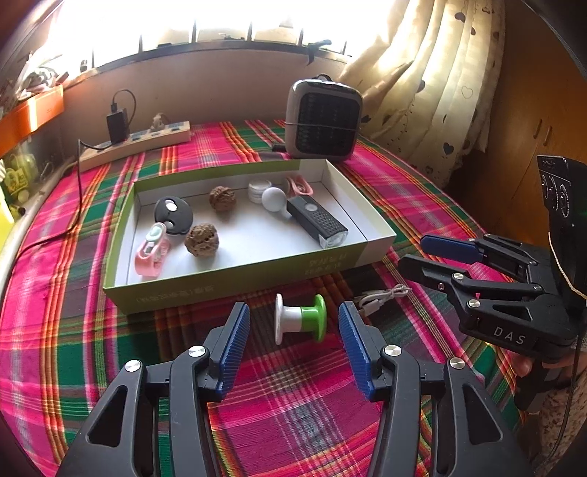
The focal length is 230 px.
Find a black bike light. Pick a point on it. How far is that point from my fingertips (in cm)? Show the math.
Where the fingertips would meet: pixel (293, 308), depth: about 13.1 cm
Black bike light: pixel (317, 224), depth: about 20.2 cm
Forward = object depth - fingertip depth = 20.2 - 13.1 = 7.1 cm
Right of the fingertips: about 2.2 cm
Down from the fingertips: about -5.7 cm
Straight-line distance = sqrt(forward^2 + right^2 + down^2) = sqrt(7.1^2 + 2.2^2 + (-5.7)^2) = 9.4 cm
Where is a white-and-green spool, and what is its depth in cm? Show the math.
Location: (300, 318)
Edges: (274, 319), (327, 319)
Size in pixels = 327 - 274 = 53 px
Real size: about 3.3 cm
Distance from the camera = focal length * real size / size in pixels = 230 * 3.3 / 53 = 14.3 cm
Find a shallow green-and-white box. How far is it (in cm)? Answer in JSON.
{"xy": [257, 273], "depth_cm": 15.3}
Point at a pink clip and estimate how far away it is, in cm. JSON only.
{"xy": [150, 253], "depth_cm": 15.2}
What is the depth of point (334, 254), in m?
0.169
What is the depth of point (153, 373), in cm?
6.4
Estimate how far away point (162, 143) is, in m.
0.340
